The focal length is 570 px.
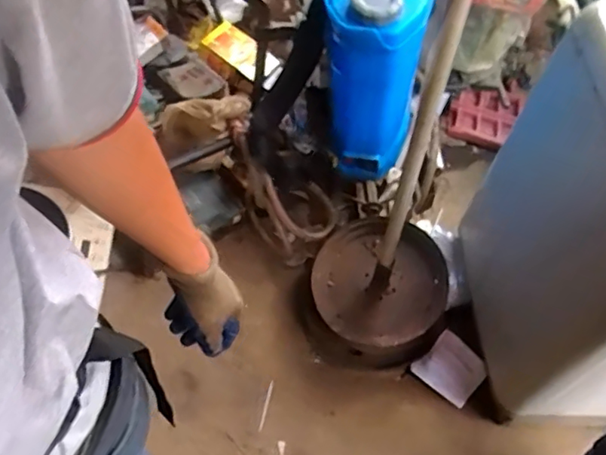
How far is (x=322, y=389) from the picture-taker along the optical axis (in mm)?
1373

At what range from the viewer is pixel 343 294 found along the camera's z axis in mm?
1382

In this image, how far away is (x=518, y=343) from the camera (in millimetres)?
1258

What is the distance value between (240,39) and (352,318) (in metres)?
1.01

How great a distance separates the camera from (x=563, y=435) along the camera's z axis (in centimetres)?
130.8

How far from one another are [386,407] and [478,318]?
0.31 m

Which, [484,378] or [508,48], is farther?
[508,48]

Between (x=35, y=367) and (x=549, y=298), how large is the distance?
1.07m

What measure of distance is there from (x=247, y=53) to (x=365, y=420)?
114.0 cm

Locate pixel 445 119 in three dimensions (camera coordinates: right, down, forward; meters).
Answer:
(0.467, -0.356, 1.843)

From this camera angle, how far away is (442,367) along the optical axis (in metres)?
1.38

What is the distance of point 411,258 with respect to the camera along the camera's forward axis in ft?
4.54

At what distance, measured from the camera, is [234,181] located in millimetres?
1511

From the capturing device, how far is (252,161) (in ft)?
4.05

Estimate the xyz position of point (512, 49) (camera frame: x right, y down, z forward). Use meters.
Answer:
(0.567, -0.483, 1.505)

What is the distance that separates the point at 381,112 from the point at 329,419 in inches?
27.98

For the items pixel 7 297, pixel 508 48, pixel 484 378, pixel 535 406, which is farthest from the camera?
pixel 508 48

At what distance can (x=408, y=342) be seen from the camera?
129.9 centimetres

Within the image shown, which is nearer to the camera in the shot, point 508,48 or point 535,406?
point 535,406

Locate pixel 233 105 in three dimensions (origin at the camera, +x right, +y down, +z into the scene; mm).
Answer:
(-155, -275, 1266)

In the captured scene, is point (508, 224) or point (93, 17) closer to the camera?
point (93, 17)

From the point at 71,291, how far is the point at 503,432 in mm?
1214

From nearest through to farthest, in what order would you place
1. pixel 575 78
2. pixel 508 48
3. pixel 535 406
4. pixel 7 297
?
1. pixel 7 297
2. pixel 575 78
3. pixel 535 406
4. pixel 508 48
